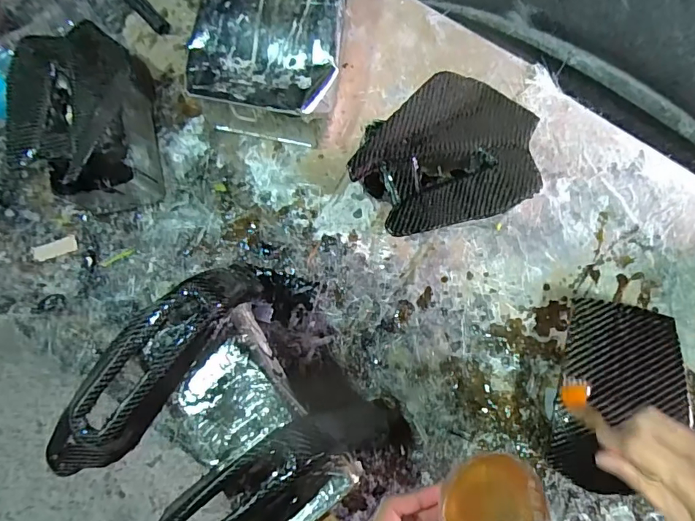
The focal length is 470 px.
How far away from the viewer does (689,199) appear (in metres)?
0.57

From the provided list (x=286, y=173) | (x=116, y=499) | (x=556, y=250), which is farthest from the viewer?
(x=116, y=499)

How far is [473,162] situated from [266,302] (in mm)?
310

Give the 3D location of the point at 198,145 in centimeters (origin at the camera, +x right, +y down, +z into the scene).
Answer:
(-20.1, -15.5, 66.9)

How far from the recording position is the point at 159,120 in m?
0.67

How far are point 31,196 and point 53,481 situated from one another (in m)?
0.99

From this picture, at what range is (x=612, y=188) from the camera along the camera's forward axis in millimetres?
582

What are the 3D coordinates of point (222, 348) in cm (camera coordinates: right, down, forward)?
(-11.4, 8.3, 43.4)

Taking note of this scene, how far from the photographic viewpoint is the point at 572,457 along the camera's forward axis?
1.383 ft

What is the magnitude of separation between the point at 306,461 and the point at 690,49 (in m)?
1.13

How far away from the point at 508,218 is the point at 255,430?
406mm

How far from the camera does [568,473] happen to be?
1.383 ft

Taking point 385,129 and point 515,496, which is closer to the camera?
point 515,496

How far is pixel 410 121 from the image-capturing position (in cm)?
48.0

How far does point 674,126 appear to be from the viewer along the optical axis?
3.495 ft

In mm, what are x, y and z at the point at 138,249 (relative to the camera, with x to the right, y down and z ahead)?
(-274, -12, 642)

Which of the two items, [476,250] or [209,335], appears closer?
[209,335]

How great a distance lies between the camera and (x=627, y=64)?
3.446 ft

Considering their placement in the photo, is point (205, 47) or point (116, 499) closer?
point (205, 47)

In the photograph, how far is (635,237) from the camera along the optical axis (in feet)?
1.87

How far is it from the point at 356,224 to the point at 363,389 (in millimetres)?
216

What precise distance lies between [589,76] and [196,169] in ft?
3.18

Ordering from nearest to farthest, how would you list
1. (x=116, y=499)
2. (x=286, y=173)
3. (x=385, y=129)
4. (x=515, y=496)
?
(x=515, y=496) → (x=385, y=129) → (x=286, y=173) → (x=116, y=499)
